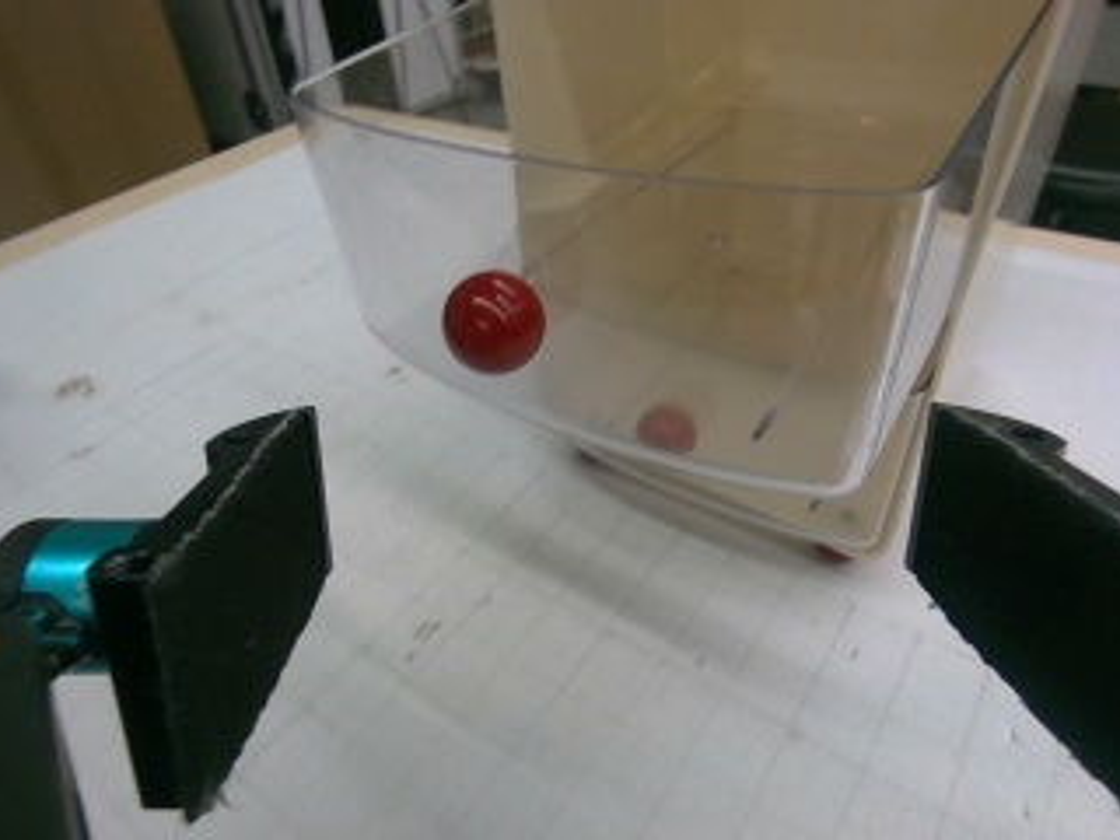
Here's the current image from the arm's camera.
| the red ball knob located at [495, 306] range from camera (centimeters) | 12 |
